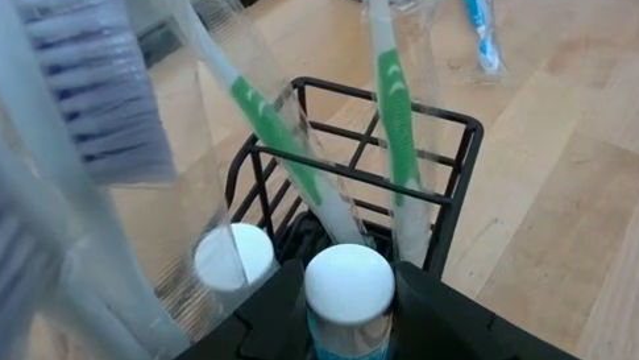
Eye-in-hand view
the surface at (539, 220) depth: 24 centimetres
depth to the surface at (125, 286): 8 centimetres
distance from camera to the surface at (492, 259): 23 centimetres
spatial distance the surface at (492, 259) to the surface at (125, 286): 20 centimetres
